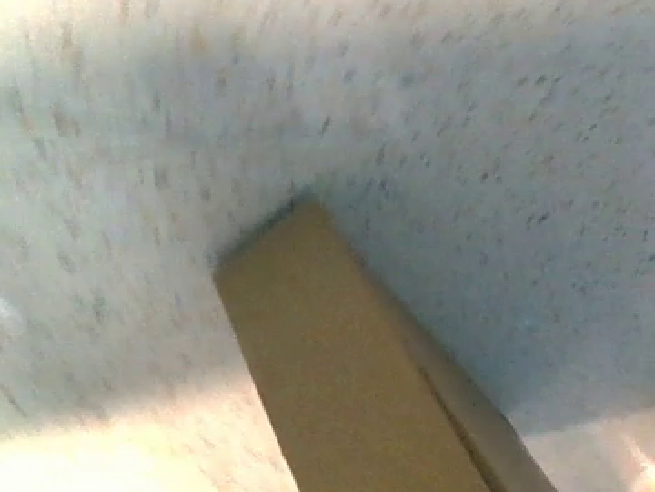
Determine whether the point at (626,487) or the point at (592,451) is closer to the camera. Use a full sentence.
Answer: The point at (626,487) and the point at (592,451) differ in depth, and the closer of them is the point at (592,451).
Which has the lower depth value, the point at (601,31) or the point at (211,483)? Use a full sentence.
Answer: In the comparison between the point at (601,31) and the point at (211,483), the closer to the camera is the point at (601,31).
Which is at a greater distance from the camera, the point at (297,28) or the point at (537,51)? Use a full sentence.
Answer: Between the point at (297,28) and the point at (537,51), the object deeper in the scene is the point at (537,51).
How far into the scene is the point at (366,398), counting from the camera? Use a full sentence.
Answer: From the viewpoint of this photo, the point at (366,398) is 7.1 in away.
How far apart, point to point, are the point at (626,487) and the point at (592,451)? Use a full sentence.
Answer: The distance of the point at (626,487) from the point at (592,451) is about 4.2 in.
